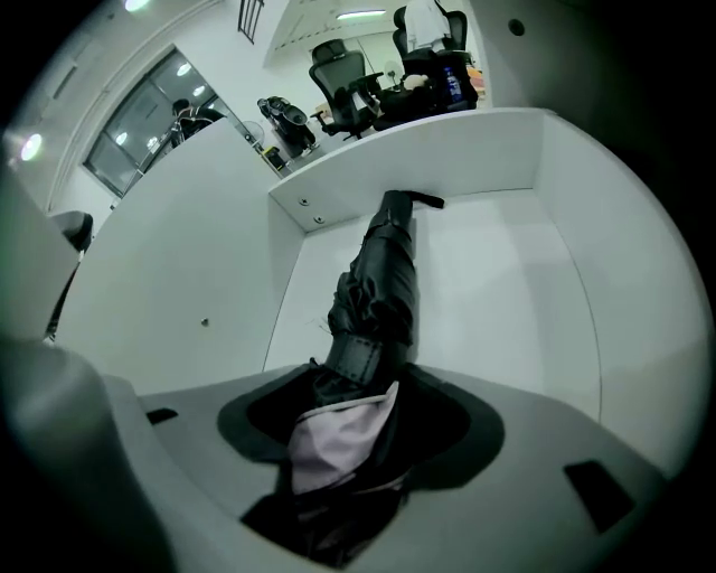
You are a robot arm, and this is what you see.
From this vantage point, how far off is the point at (467,175)? In centimetres, please. Digits only.

12

Find the distance between the point at (331,251) and the point at (498,259). In centimetres, please. Digits only.

16

Compute the depth of the point at (498,259) in camera coordinates. In centimetres, please. Digits only.

10

